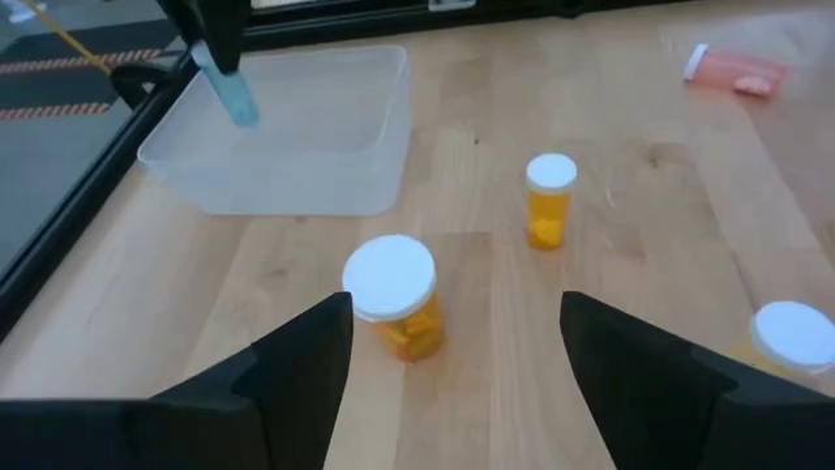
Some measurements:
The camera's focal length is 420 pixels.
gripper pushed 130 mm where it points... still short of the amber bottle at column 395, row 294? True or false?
false
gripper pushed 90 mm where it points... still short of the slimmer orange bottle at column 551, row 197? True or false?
true
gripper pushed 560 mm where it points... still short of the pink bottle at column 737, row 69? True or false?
false
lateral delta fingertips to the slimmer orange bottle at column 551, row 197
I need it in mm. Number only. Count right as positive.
60
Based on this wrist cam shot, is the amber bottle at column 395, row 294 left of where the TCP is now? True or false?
true
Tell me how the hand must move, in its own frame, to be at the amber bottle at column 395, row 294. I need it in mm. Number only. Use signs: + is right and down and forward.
[-22, 34, 75]
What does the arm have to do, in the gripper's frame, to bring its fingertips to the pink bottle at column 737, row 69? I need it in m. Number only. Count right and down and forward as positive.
[0.228, -0.068, 0.244]
